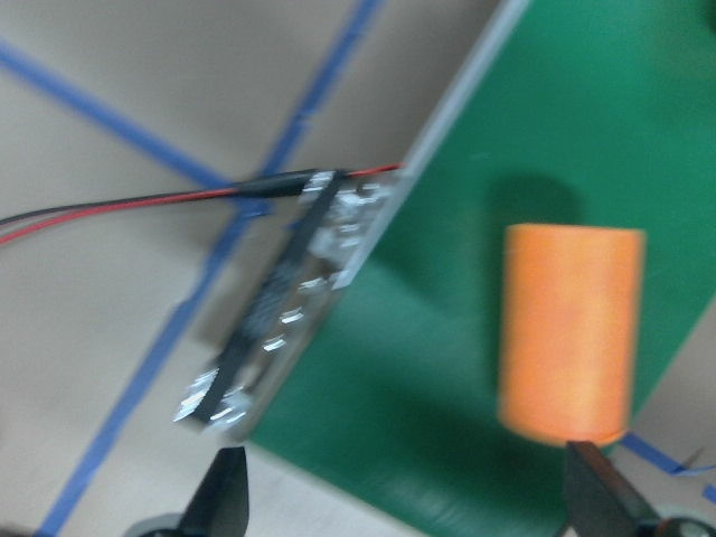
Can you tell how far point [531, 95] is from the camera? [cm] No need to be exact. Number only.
22
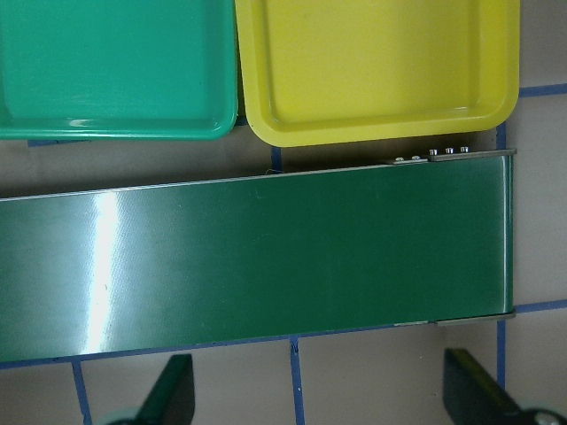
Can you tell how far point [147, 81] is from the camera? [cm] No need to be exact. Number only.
41
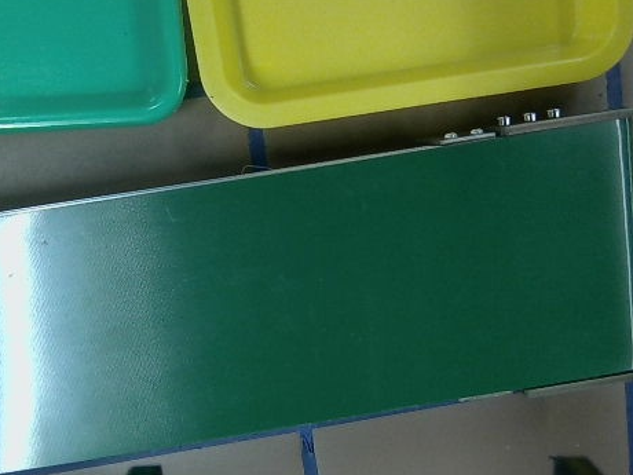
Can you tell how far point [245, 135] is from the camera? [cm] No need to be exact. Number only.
41
